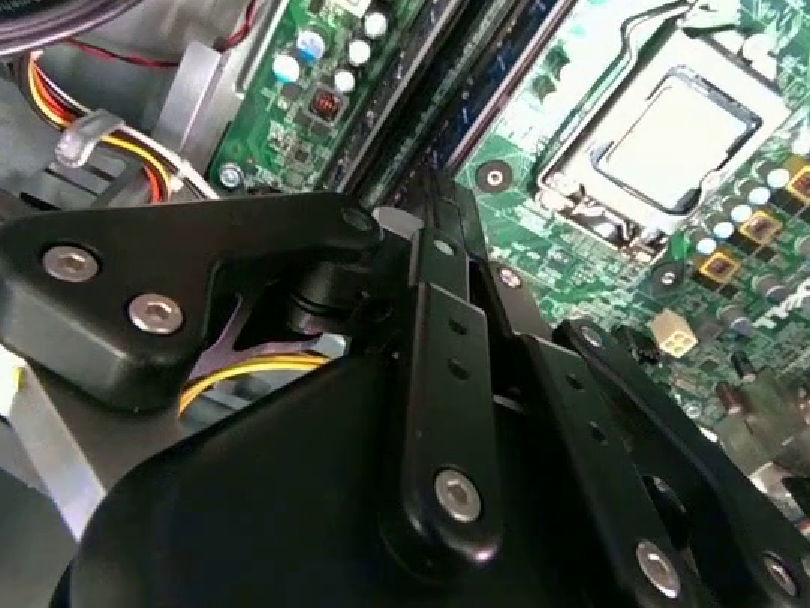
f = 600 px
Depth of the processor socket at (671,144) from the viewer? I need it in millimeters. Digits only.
179
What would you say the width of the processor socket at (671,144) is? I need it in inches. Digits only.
2.6
